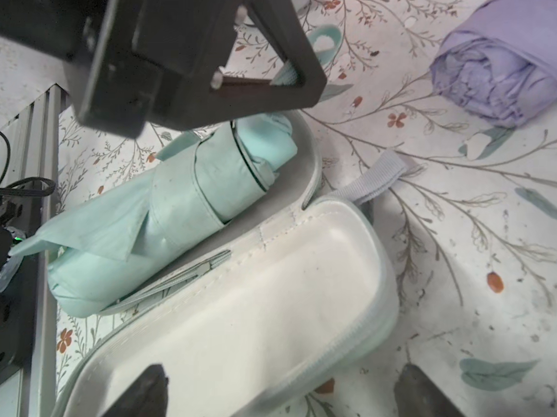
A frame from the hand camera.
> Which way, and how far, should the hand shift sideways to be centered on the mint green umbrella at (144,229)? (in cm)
7.9cm left
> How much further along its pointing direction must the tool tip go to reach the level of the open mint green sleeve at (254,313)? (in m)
0.061m
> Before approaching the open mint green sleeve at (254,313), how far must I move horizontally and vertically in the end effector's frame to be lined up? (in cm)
1.5cm left; 3.3cm down
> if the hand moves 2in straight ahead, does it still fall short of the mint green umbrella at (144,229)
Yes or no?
Yes
